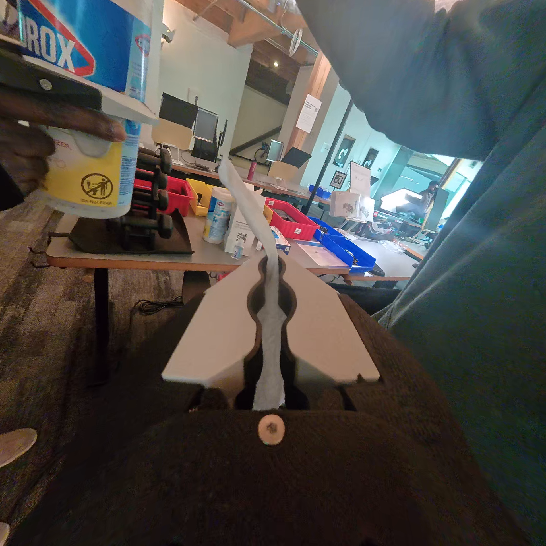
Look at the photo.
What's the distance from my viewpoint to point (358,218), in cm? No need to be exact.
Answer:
194
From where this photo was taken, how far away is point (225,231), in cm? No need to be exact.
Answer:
96
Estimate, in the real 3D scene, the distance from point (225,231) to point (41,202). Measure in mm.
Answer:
2369
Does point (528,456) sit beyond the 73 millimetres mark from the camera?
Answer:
yes
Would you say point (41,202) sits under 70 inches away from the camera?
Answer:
no
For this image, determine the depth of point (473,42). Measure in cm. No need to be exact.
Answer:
27
